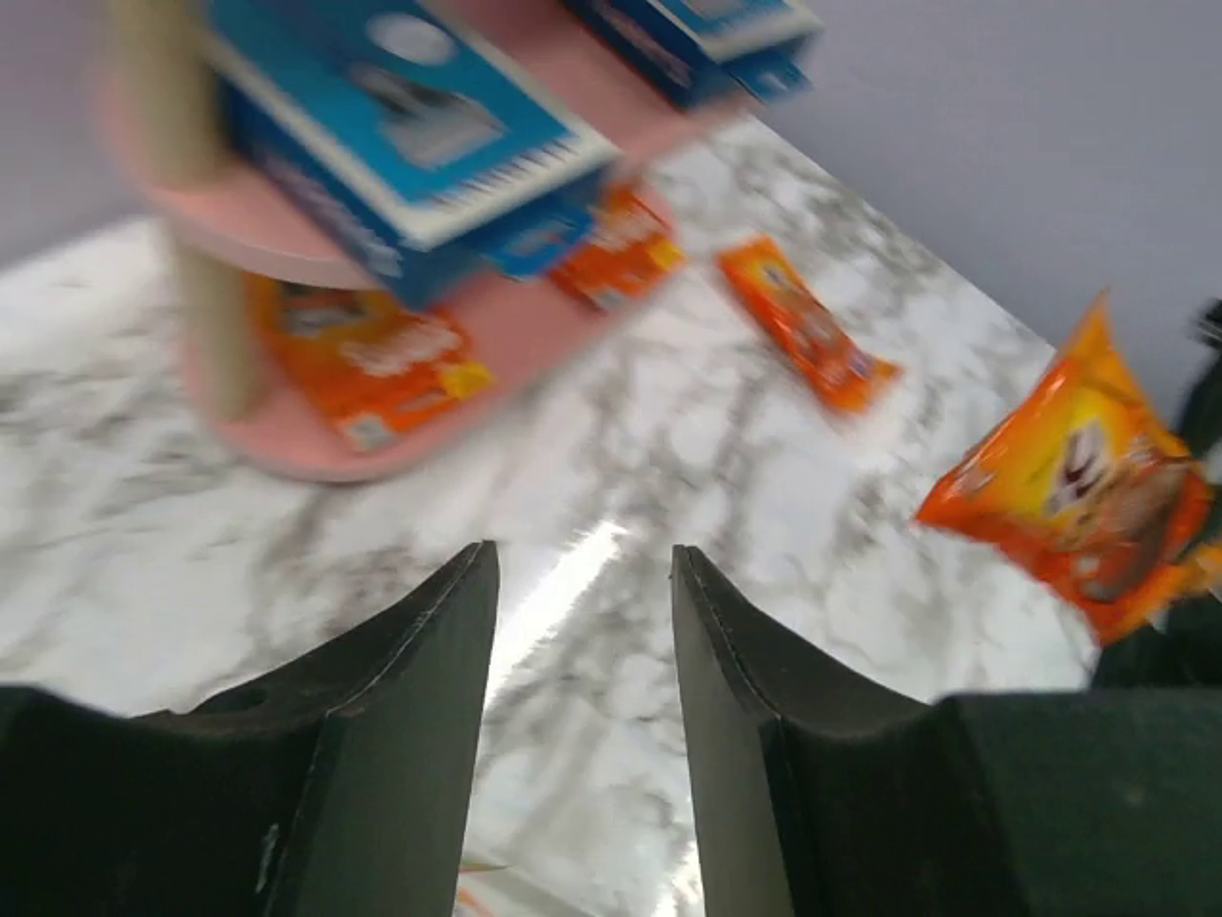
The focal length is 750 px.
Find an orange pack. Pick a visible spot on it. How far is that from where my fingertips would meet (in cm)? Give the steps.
Where the fingertips would meet: at (584, 562), depth ≈ 14.9 cm
Orange pack: at (846, 377), depth ≈ 59.7 cm
Forward = object depth - fingertip depth = 59.7 - 14.9 = 44.8 cm
Right of the fingertips ≈ 19.1 cm
Down from the fingertips ≈ -9.1 cm
Distance = √(forward² + right² + down²) = √(44.8² + 19.1² + (-9.1)²) = 49.5 cm
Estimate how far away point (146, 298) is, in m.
0.468
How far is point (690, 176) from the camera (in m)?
0.702
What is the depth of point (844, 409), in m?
0.587
